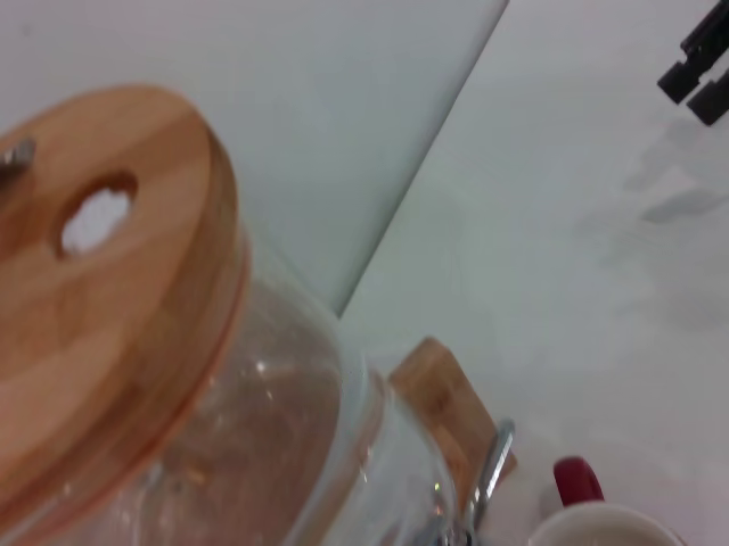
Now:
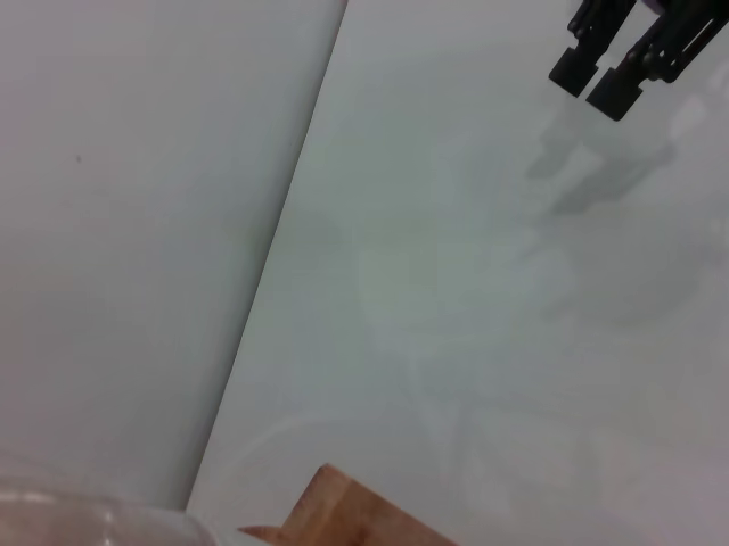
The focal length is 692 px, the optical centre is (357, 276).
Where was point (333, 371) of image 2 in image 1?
[430, 316]
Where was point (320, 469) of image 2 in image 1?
[427, 339]
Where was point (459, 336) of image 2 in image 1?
[541, 303]
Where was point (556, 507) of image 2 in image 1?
[595, 439]
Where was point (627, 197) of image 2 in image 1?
[704, 214]
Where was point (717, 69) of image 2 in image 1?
out of view
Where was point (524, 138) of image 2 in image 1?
[627, 156]
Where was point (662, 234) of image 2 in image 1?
out of view
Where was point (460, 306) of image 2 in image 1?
[546, 281]
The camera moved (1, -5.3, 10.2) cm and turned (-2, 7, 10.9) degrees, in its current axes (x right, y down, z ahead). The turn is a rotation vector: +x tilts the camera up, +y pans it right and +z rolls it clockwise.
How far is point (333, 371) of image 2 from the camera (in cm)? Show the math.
Match in image 1: (430, 316)
Lens distortion: small
With the camera's turn undone = (430, 316) rotated by (2, -7, -10.9) degrees = (350, 285)
Disparity in y = 285 - 371 = -86 px
Pixels from centre = 285 - 276 = 9 px
Depth = (focal length * move down - pixels from centre * move ahead) / disparity = (692 * (-5.3) - 9 * 10.2) / (-86) = (-3667.6 - 91.8) / (-86) = -3759.4 / (-86) = 43.7 cm
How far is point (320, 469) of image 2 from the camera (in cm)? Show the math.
Match in image 1: (427, 339)
Lens distortion: small
With the camera's turn undone = (427, 339) rotated by (2, -7, -10.9) degrees = (351, 308)
Disparity in y = 308 - 469 = -161 px
Pixels from centre = 308 - 276 = 32 px
Depth = (focal length * move down - pixels from centre * move ahead) / disparity = (692 * (-5.3) - 32 * 10.2) / (-161) = (-3667.6 - 326.4) / (-161) = -3994 / (-161) = 24.8 cm
